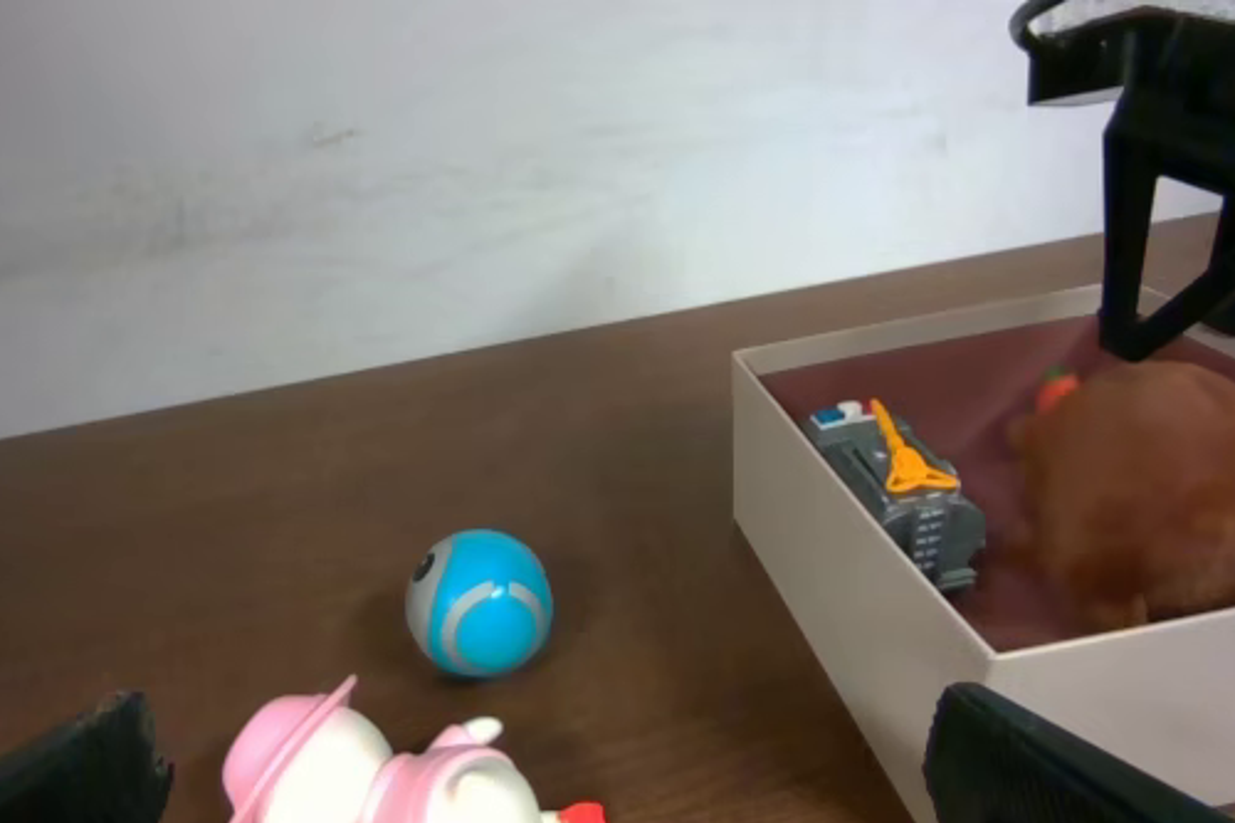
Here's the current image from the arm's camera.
> Is the brown plush sitting left or right of the blue ball in the photo?
a) right
b) left
a
> Does the blue ball measure less than 20 mm in width?
a) Yes
b) No
b
